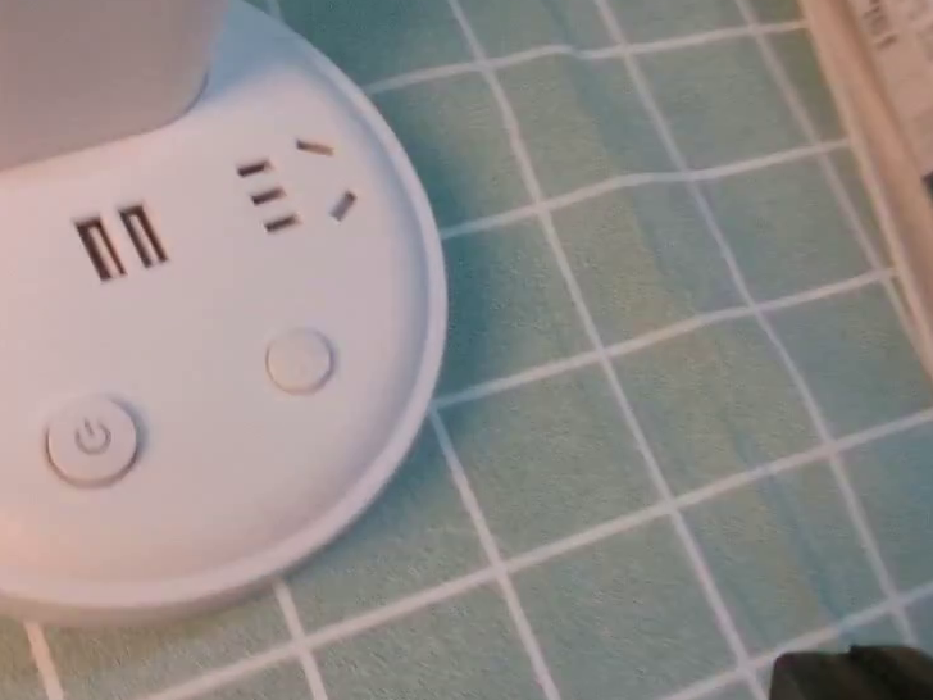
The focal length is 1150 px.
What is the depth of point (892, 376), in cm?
29.9
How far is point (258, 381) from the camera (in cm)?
21.4
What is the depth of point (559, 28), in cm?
30.0
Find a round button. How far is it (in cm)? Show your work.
Pixel: (91, 436)
Endpoints: (46, 441), (137, 441)
Span in the image = 137 − 46 = 91 px
Actual span ≈ 1.5 cm
Distance = focal length × actual span / span in the image = 1150 × 1.5 / 91 = 19.0 cm
